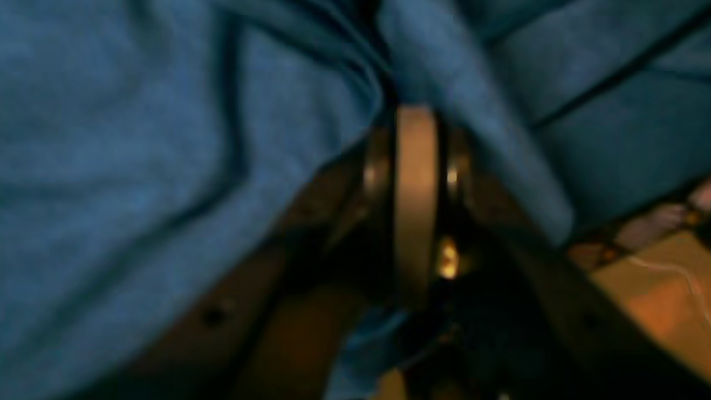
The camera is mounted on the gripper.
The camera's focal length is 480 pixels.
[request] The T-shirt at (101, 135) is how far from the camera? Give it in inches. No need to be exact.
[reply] 7
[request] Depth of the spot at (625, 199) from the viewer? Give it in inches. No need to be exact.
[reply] 7
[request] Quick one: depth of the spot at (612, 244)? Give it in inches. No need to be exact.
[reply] 7
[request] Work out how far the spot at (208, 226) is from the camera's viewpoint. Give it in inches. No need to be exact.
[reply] 7
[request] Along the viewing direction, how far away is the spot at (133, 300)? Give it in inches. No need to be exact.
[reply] 7
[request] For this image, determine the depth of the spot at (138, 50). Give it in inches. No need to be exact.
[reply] 6
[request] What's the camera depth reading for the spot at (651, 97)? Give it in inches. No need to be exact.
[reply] 6
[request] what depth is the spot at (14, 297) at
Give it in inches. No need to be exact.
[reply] 7
